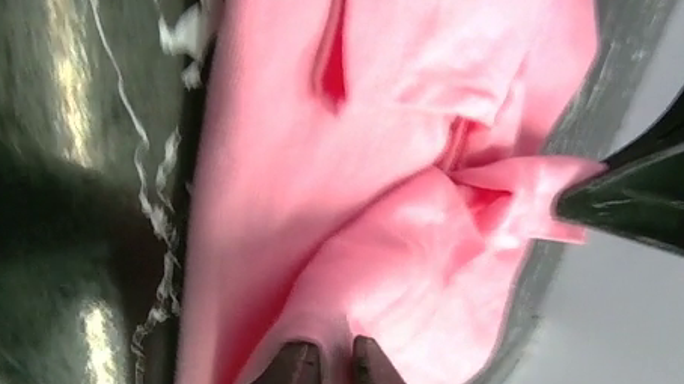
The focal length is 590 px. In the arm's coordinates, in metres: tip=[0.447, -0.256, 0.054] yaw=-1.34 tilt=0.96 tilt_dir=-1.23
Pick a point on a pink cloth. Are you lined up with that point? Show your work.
Pink cloth: at (406, 45)
Where the gripper would land, going straight down: (286, 313)
Gap right in the image: about 0.060 m
Gap up in the image: about 0.051 m
Image right, in the arm's axes = (cos(yaw), sin(yaw)) = (cos(-1.34), sin(-1.34)) = (0.229, -0.973)
Image up, in the arm's axes = (-sin(yaw), cos(yaw)) = (0.973, 0.229)
Move = gap right * image right + gap up * image up = 0.060 * (0.229, -0.973) + 0.051 * (0.973, 0.229) = (0.063, -0.047) m
New position = tip + move = (0.447, -0.256) + (0.063, -0.047) = (0.510, -0.303) m
Distance to move = sqrt(0.063^2 + (-0.047)^2) = 0.079 m
Lined up (within 0.02 m)? 0.079 >= 0.02, so no
